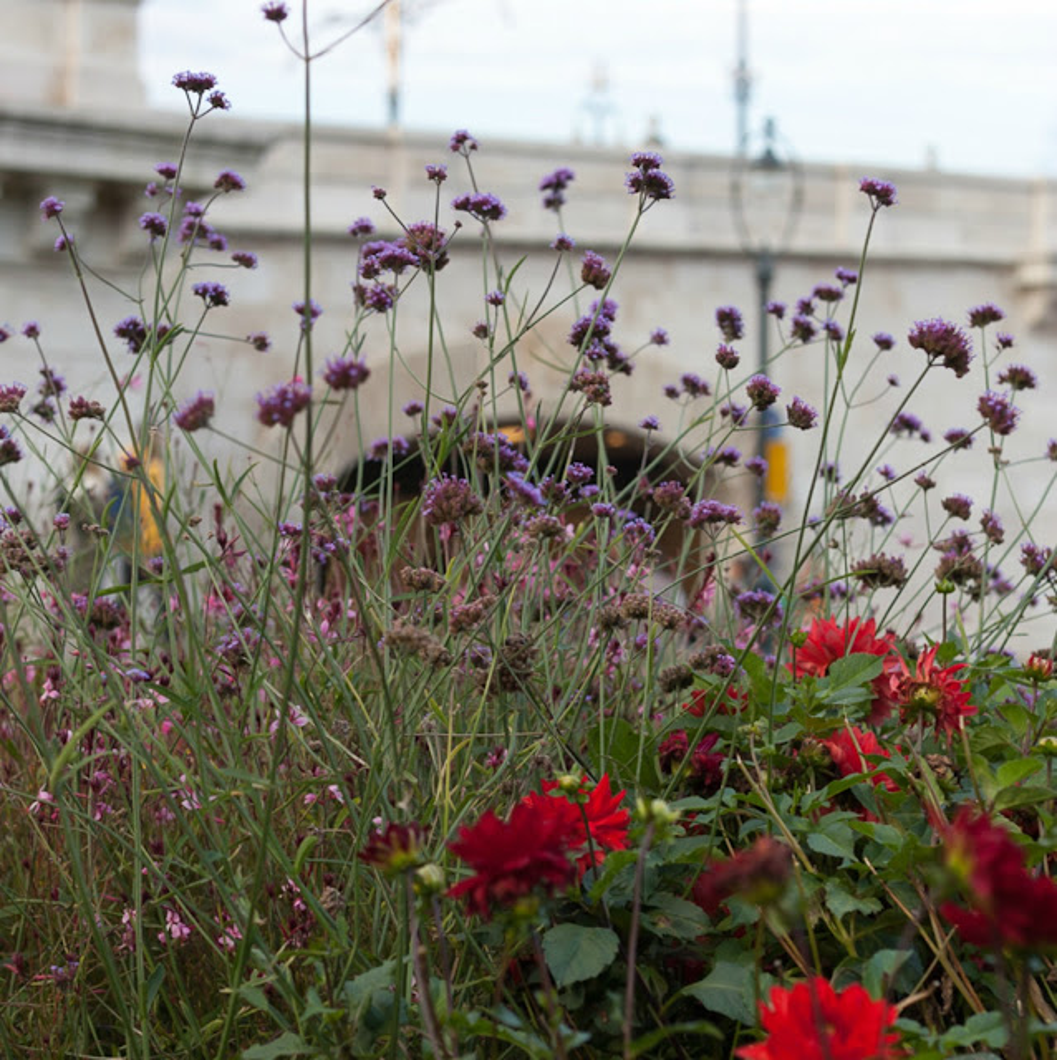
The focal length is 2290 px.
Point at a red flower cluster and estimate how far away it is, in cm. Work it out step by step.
Location: (537, 845)
Edges: (449, 891), (623, 795)
Span in pixels = √((623 - 449)² + (891 - 795)²) = 199 px
Physical span ≈ 13.1 cm
Depth = focal length · physical span / span in pixels = 2290 · 13.1 / 199 = 150.7 cm
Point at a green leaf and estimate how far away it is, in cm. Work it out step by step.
Location: (579, 953)
Edges: (547, 959), (618, 943)
Span in pixels = √((618 - 547)² + (959 - 943)²) = 73 px
Physical span ≈ 5.6 cm
Depth = focal length · physical span / span in pixels = 2290 · 5.6 / 73 = 175.7 cm
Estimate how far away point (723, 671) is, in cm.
208.3
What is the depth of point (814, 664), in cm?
221.9
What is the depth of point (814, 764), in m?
2.002
